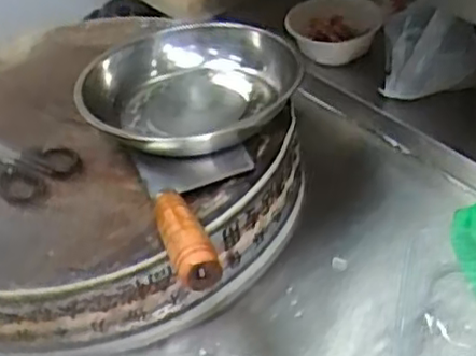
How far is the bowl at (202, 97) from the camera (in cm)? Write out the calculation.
Edges: (85, 119), (297, 52)
Physical size ≈ 21.2 cm
Size in pixels = sqrt((297 - 85)^2 + (119 - 52)^2) = 222 px
Focal length ≈ 740 px
Distance = focal length * physical size / size in pixels = 740 * 21.2 / 222 = 70.7 cm
